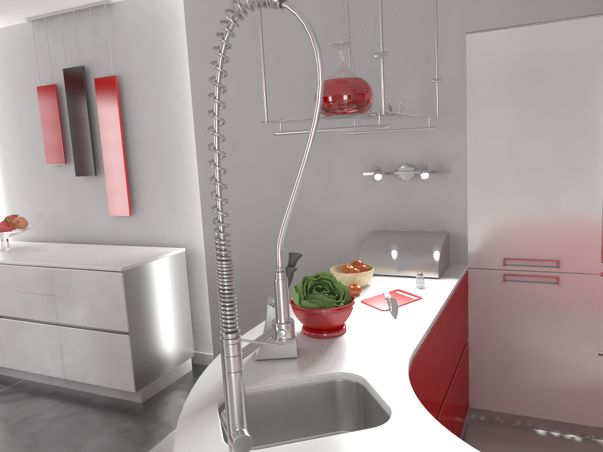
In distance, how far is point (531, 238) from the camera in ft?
8.42

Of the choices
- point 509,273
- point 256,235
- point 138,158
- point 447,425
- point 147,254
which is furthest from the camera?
point 138,158

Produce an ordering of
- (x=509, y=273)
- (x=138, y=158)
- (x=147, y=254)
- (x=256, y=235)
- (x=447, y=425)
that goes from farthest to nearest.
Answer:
(x=138, y=158) > (x=147, y=254) > (x=256, y=235) > (x=509, y=273) > (x=447, y=425)

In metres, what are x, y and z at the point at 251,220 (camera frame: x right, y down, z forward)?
(-0.31, -0.03, 3.23)

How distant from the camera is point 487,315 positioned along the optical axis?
2713mm

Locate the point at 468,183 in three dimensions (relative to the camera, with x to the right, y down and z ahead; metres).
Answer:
(0.85, -0.21, 2.65)

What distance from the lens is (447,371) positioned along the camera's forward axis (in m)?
2.21

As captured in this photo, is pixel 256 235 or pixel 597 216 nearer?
pixel 597 216

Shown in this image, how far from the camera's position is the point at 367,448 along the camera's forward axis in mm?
1138

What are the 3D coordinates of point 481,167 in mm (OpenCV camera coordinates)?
(896, -290, 2613)

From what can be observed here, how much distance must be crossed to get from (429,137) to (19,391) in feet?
10.3

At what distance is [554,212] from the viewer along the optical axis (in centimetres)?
250

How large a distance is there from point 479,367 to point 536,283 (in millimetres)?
545

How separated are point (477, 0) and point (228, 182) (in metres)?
1.70

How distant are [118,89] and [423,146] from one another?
2291 mm

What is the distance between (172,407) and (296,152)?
1722 millimetres

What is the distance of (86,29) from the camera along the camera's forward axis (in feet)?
12.5

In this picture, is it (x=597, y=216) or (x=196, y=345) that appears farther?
(x=196, y=345)

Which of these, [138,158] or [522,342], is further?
[138,158]

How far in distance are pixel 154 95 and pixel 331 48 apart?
1.44m

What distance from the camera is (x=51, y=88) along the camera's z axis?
3.97m

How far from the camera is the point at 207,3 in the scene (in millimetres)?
3120

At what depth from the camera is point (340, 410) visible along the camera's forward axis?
1.53 metres
